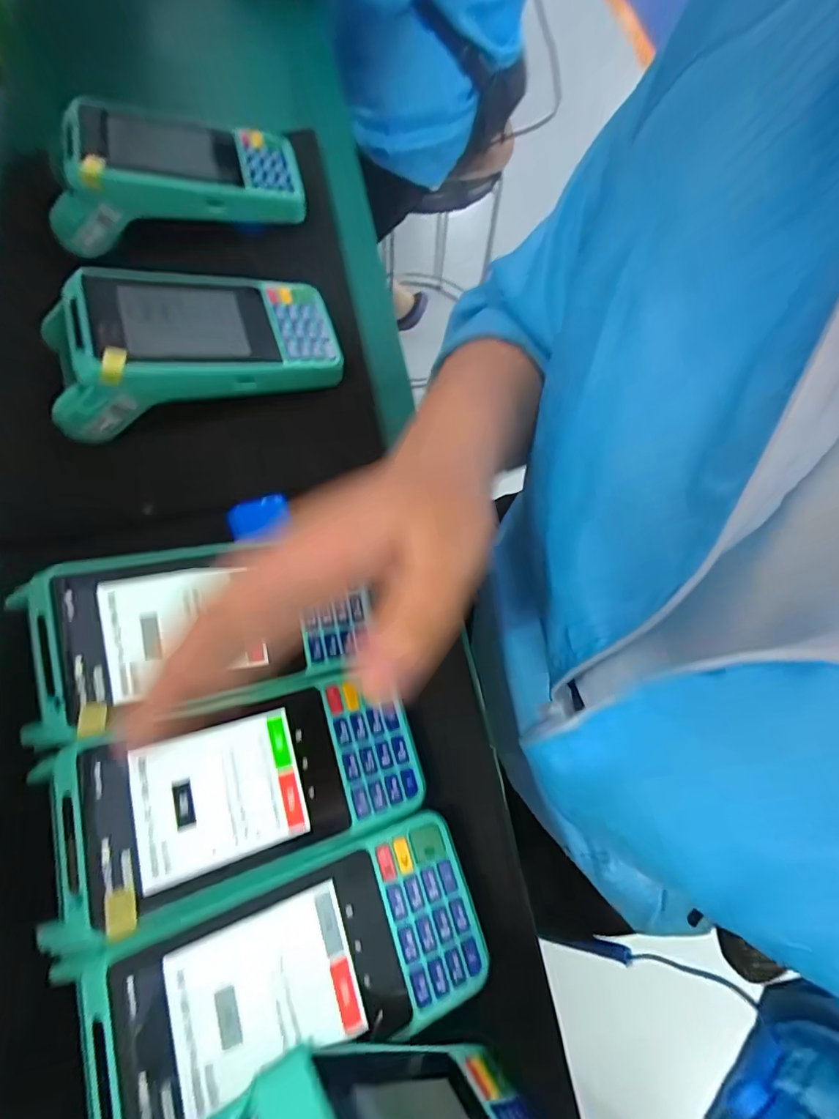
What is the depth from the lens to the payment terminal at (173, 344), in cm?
30.9
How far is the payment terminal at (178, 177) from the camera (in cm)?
36.0
